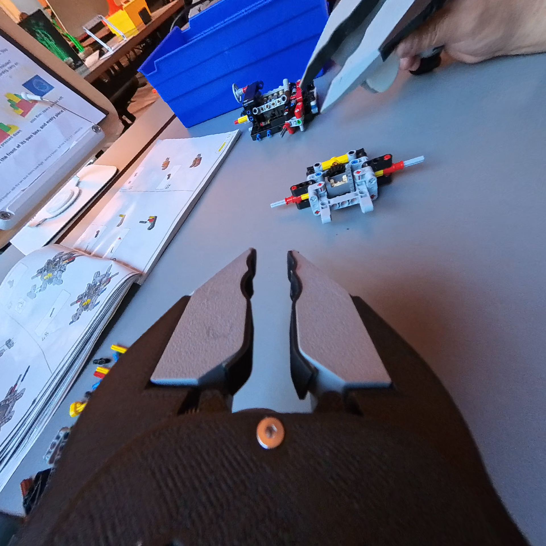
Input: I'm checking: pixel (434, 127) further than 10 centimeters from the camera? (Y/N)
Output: Y
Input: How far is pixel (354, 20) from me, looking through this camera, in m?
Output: 0.221
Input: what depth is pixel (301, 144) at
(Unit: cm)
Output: 28.8
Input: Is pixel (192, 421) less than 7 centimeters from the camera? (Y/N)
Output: Y
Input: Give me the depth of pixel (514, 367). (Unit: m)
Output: 0.120
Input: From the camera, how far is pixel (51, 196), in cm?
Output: 34.9
